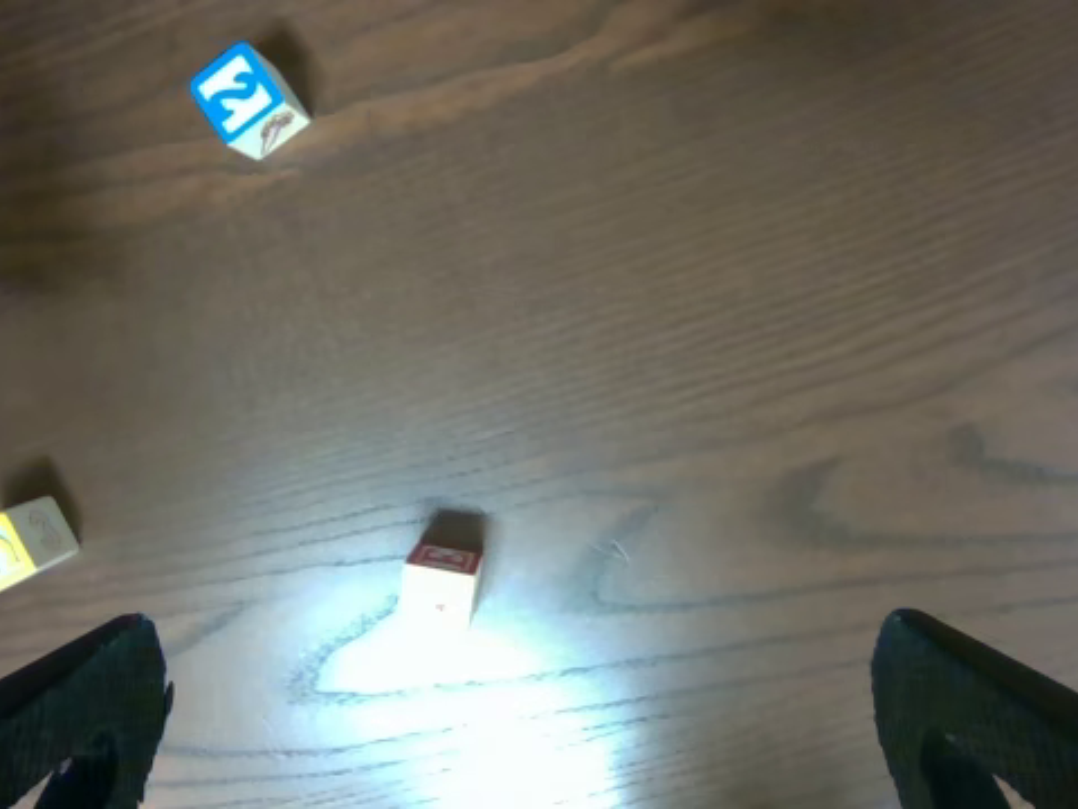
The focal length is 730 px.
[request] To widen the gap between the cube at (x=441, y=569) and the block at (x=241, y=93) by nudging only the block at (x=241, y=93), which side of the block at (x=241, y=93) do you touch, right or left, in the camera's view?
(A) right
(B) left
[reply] A
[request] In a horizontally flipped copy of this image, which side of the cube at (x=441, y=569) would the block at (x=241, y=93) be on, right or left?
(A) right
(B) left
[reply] A
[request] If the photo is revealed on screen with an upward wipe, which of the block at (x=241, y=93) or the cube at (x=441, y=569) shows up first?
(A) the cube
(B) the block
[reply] A
